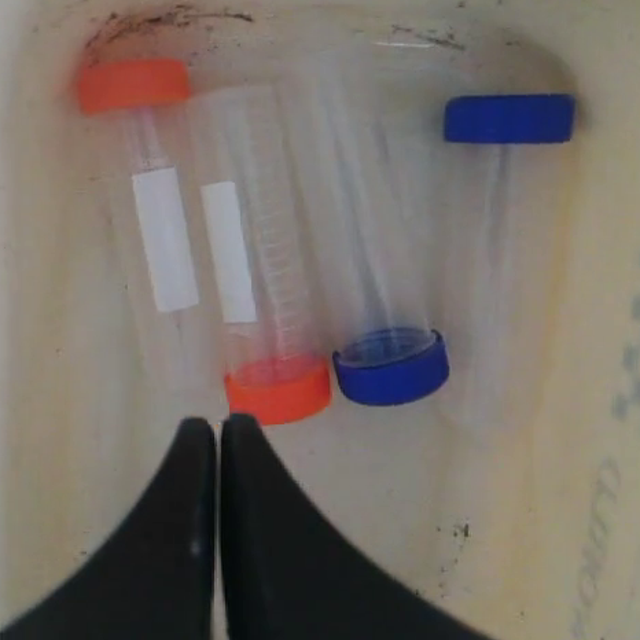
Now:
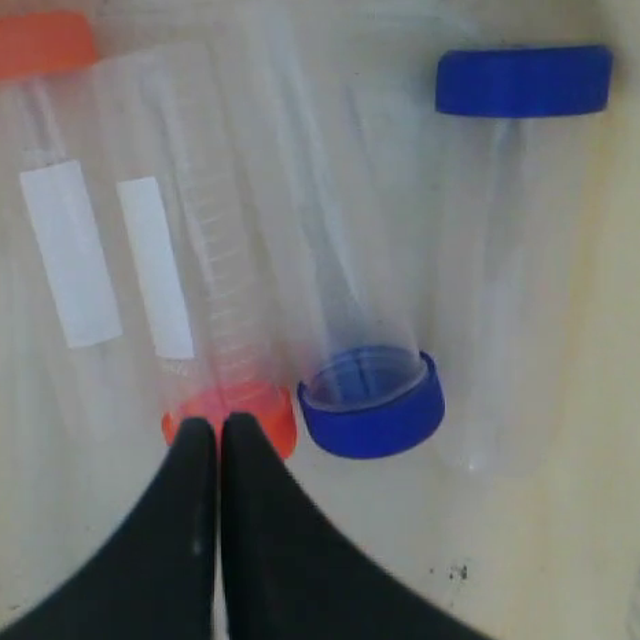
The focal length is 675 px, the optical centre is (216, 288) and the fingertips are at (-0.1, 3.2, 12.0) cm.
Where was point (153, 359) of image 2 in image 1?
[221, 324]
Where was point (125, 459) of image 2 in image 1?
[192, 409]
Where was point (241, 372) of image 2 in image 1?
[289, 338]
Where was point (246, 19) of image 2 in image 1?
[303, 71]
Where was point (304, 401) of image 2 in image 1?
[337, 362]
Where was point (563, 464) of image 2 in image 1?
[545, 422]
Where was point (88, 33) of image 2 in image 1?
[184, 76]
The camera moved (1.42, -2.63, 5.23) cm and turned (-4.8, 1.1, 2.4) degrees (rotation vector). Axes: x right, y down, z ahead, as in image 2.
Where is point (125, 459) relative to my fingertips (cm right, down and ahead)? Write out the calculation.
In image 1: (192, 409)
Lens distortion: small
Corrected for the turn = (192, 409) rotated by (4.8, -1.1, -2.4) degrees = (183, 353)
Disparity in y = 353 - 459 = -106 px
Pixels from centre = 353 - 288 = 65 px
Depth = (focal length × move down - pixels from centre × move ahead) / disparity = (675 × (-2.63) - 65 × 5.23) / (-106) = (-1775.25 - 339.95) / (-106) = -2115.2 / (-106) = 20.0 cm
Right of the camera = (x - centre x) × depth / focal length = (125 - 216) × 20.0 / 675 = -2.7 cm
Down from the camera = (y - centre y) × depth / focal length = (459 - 288) × 20.0 / 675 = 5.1 cm
From the fingertips = (right, down, depth) - fingertips = (-2.7, 5.1, 20.0) - (-0.1, 3.2, 12.0) = (-2.6, 1.9, 8.0) cm
Between the fingers? no
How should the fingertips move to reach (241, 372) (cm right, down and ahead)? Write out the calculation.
In image 1: (289, 338)
Lens distortion: small
Corrected for the turn = (289, 338) rotated by (4.8, -1.1, -2.4) degrees = (277, 279)
Disparity in y = 279 - 372 = -93 px
Pixels from centre = 279 - 288 = -9 px
Depth = (focal length × move down - pixels from centre × move ahead) / disparity = (675 × (-2.63) - (-9) × 5.23) / (-93) = (-1775.25 - (-47.07)) / (-93) = -1728.18 / (-93) = 18.6 cm
Right of the camera = (x - centre x) × depth / focal length = (241 - 216) × 18.6 / 675 = 0.7 cm
Down from the camera = (y - centre y) × depth / focal length = (372 - 288) × 18.6 / 675 = 2.3 cm
From the fingertips = (right, down, depth) - fingertips = (0.7, 2.3, 18.6) - (-0.1, 3.2, 12.0) = (0.8, -0.9, 6.6) cm
Between the fingers? no
